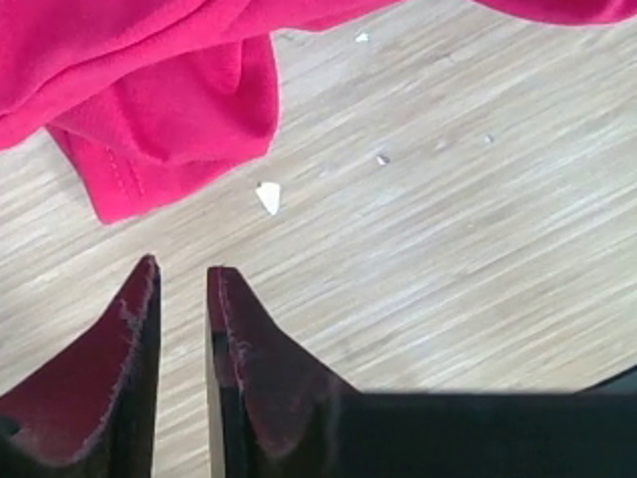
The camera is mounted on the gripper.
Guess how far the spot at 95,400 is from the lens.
8.1 cm
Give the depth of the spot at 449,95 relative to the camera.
30.7 cm
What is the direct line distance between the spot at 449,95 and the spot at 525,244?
9.7 cm
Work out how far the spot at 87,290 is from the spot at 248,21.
14.5 cm
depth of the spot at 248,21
21.5 cm
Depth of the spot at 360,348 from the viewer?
38.3 cm
